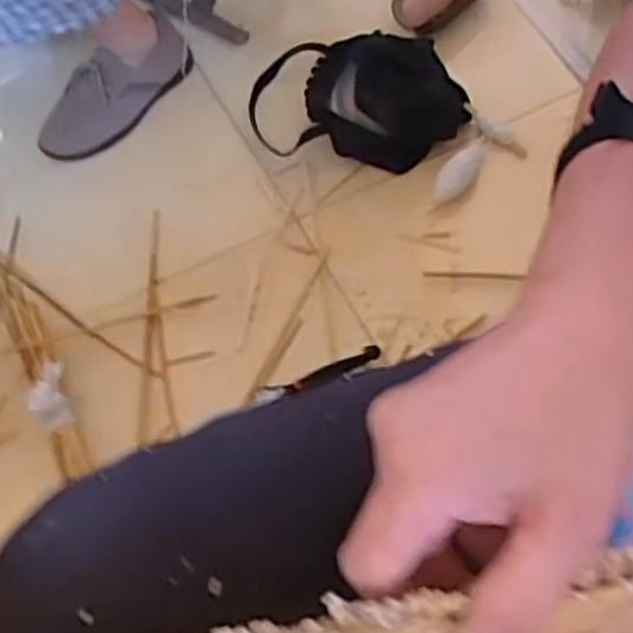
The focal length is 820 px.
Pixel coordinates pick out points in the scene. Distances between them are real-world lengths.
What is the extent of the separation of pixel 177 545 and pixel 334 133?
0.658 meters

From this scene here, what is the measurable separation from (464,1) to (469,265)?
42.9 centimetres

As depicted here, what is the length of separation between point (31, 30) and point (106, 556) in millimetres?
717

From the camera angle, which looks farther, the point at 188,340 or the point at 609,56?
the point at 188,340

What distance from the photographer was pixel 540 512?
0.246 metres

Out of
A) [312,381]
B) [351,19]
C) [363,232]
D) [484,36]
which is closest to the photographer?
[312,381]

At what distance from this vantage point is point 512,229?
91.3cm

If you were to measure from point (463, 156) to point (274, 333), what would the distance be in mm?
313

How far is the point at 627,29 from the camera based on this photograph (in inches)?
15.03

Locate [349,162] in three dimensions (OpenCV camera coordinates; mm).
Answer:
(39, -184, 966)

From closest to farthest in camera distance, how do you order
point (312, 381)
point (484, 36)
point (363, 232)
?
point (312, 381), point (363, 232), point (484, 36)

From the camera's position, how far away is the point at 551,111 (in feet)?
3.229

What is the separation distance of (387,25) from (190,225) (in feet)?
1.691

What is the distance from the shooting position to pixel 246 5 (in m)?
1.165

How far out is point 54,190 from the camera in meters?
0.994

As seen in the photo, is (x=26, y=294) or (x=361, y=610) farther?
(x=26, y=294)

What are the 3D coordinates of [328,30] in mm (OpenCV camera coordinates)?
(18, -441, 1228)

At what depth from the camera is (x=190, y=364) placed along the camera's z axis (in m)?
0.873

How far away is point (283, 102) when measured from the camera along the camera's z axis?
1.027m

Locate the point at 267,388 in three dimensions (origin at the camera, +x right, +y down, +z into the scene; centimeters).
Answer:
(-4.7, 6.8, 83.1)

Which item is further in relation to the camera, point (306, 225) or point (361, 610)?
point (306, 225)

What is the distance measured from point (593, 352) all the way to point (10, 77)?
115.5 centimetres

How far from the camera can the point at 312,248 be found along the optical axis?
0.922 metres
